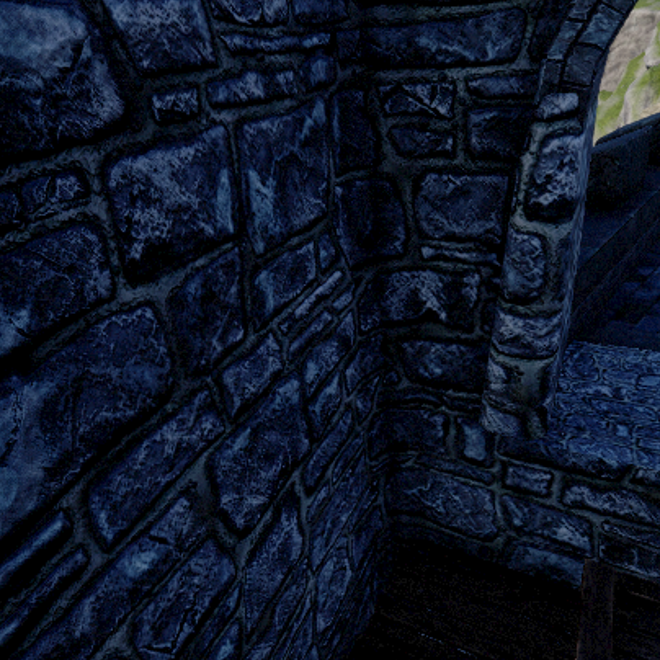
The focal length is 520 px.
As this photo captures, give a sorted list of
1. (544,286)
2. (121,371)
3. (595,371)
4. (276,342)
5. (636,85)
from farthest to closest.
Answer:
(636,85)
(595,371)
(544,286)
(276,342)
(121,371)

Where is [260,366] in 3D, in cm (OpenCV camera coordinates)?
(-46, 24, 339)

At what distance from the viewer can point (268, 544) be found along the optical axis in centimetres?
382

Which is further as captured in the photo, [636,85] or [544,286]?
[636,85]

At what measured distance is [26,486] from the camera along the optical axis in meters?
1.99

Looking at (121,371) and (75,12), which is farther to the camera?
(121,371)

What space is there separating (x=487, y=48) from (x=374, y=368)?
2829 mm

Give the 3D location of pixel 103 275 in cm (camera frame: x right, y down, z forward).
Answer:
(-97, -24, 217)

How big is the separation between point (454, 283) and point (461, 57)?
1.76 metres

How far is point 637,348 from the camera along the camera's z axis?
6.19 m

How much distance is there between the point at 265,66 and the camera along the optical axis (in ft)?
9.82

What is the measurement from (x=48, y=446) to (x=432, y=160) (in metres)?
3.42

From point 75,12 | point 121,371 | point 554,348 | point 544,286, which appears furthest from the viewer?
point 554,348

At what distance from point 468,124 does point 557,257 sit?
1.19 metres

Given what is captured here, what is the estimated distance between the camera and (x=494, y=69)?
12.2 feet

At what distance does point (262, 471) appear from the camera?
11.8 ft

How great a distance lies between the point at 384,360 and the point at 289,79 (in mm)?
2806

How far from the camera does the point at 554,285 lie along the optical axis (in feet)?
13.2

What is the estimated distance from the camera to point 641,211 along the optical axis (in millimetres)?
7574

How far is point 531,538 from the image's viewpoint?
557 centimetres

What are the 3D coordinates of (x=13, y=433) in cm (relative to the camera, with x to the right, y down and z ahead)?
(-119, 39, 191)

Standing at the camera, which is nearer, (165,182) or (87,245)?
(87,245)

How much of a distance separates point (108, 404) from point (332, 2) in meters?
3.07
